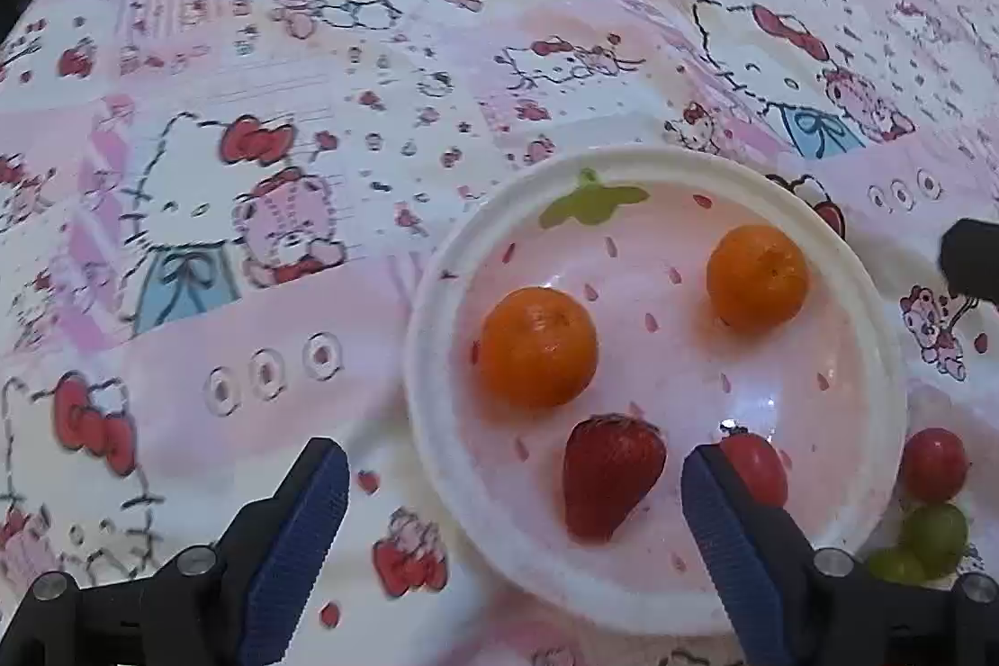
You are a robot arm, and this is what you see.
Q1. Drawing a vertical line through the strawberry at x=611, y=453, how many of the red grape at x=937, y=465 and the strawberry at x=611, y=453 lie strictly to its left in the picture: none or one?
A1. None.

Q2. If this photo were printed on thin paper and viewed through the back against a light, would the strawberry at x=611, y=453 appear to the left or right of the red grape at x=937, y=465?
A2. Right.

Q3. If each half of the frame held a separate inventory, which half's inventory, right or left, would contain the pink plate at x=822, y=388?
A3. Right.

